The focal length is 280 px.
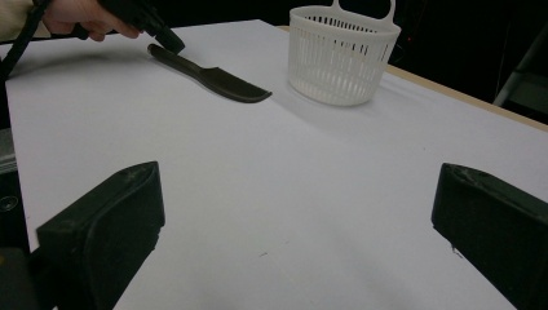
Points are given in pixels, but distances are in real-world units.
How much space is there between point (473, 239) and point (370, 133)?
255 millimetres

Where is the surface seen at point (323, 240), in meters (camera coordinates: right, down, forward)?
(0.036, 0.062, 0.203)

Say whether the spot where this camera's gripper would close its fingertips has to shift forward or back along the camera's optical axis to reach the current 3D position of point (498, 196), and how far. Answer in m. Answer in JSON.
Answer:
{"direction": "back", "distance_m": 0.045}

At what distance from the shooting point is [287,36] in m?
0.597

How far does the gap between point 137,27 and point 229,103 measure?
0.170 meters

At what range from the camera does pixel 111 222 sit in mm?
62

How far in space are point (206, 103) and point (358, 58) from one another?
0.621ft

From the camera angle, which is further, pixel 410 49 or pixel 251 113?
pixel 410 49

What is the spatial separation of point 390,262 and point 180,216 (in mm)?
154

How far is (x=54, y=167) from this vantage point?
0.791 ft

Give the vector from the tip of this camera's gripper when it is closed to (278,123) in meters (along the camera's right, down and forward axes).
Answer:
(-0.003, -0.042, 0.210)

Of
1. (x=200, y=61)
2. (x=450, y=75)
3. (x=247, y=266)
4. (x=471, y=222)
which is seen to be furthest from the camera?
(x=450, y=75)

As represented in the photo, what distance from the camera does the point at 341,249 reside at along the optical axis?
19.7cm

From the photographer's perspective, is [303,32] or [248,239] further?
[303,32]

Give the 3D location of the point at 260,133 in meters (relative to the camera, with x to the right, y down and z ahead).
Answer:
(-0.014, -0.023, 0.304)

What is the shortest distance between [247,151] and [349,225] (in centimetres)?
11.9

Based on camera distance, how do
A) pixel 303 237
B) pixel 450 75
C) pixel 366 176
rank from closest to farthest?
pixel 303 237 < pixel 366 176 < pixel 450 75

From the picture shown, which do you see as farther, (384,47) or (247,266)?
(384,47)

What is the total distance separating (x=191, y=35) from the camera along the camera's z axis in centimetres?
55.2

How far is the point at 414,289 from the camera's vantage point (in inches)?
7.02

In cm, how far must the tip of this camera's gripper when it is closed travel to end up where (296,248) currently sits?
10.3

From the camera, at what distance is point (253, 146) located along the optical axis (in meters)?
0.285

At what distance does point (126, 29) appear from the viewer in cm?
38.4

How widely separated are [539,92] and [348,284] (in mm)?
1693

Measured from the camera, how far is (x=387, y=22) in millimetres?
347

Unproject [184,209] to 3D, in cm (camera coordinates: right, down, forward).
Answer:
(-6.8, 4.2, 21.5)

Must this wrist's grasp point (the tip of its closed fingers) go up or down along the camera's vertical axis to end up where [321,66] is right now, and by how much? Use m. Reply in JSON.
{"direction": "up", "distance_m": 0.113}
